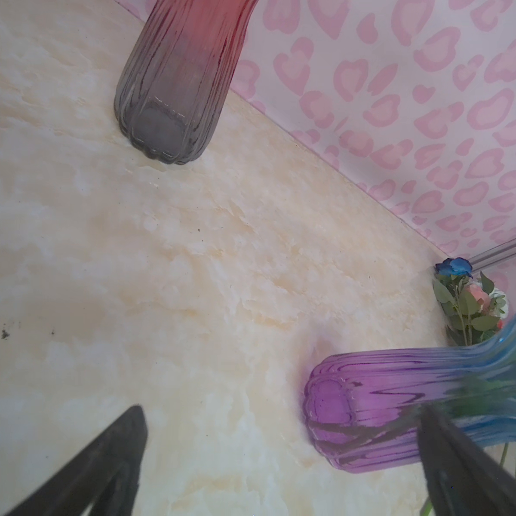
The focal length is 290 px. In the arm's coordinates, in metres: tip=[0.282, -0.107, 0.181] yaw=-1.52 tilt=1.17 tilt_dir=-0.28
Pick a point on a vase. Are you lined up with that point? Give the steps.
Vase: at (173, 84)
Going straight down, the gripper lands at: (129, 449)
Gap right in the image ~ -0.054 m, ignoring height (the point only appears right of the landing spot because of the viewpoint)
Gap up in the image ~ 0.265 m
Image right, in the arm's axes = (cos(yaw), sin(yaw)) = (cos(-1.52), sin(-1.52)) = (0.051, -0.999)
Image up, in the arm's axes = (-sin(yaw), cos(yaw)) = (0.999, 0.051)
Move = gap right * image right + gap up * image up = -0.054 * (0.051, -0.999) + 0.265 * (0.999, 0.051) = (0.262, 0.067) m
New position = tip + move = (0.282, -0.107) + (0.262, 0.067) = (0.544, -0.040) m
Distance to move = sqrt(0.262**2 + 0.067**2) = 0.270 m
Lined up (within 0.02 m)? 0.270 >= 0.02, so no
